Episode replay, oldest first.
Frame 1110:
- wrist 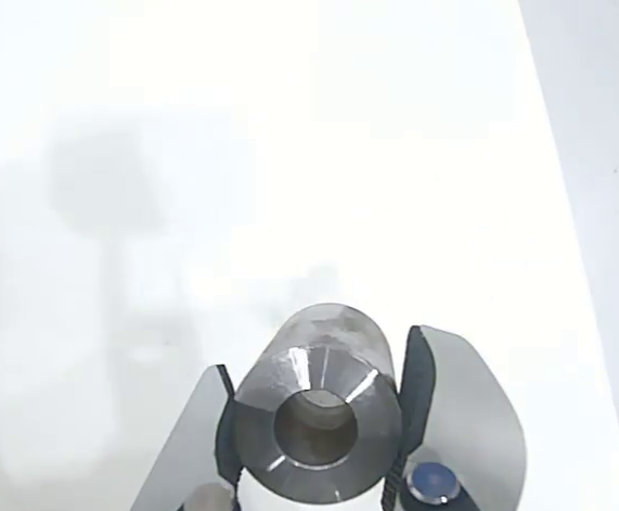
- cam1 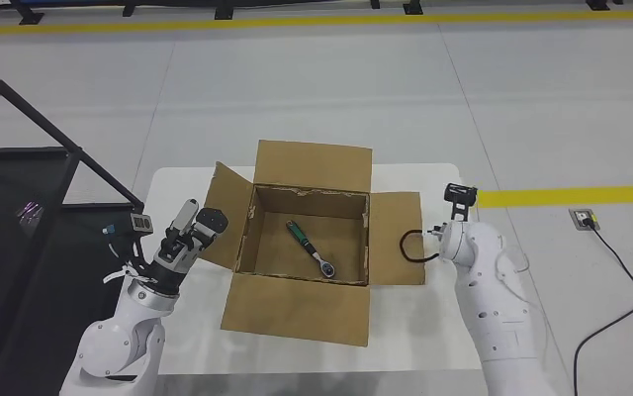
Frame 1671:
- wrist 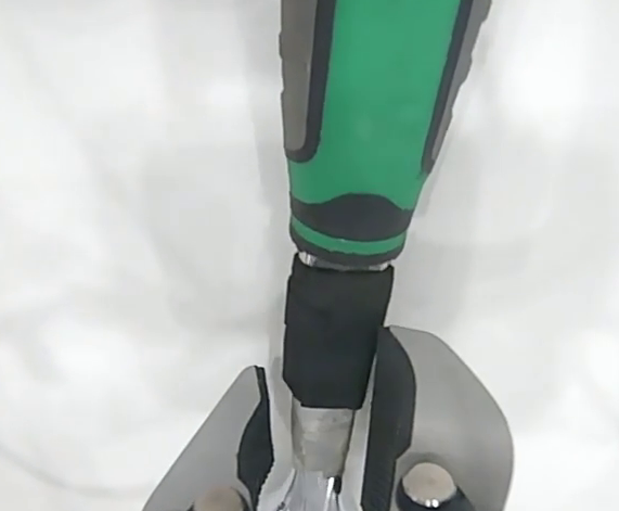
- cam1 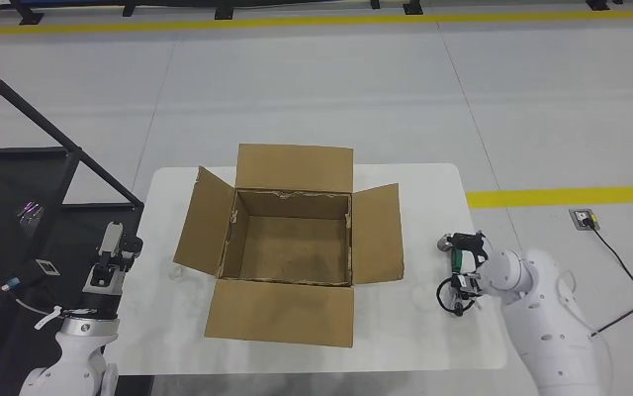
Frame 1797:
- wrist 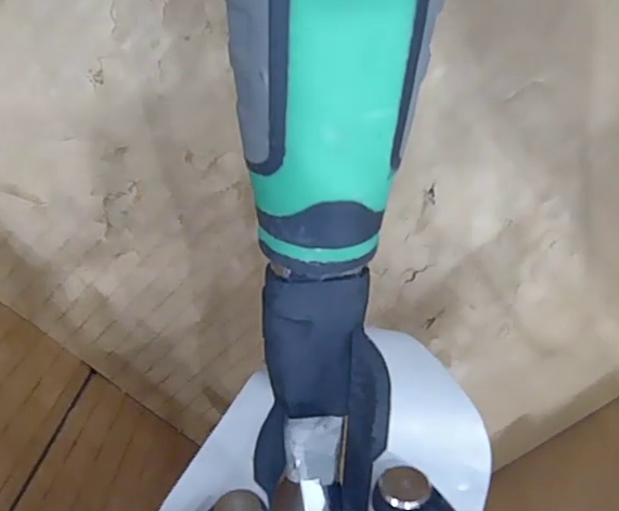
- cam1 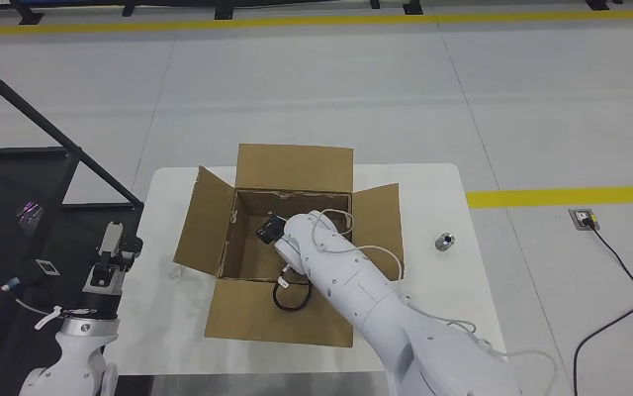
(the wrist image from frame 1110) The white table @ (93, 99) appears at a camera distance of 0.199 m.
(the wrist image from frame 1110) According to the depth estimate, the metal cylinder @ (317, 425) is 0.102 m from the camera.
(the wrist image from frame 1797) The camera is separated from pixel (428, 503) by 0.078 m.
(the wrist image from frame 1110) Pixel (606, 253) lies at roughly 0.778 m from the camera.
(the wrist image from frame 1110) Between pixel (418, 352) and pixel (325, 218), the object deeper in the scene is pixel (325, 218).
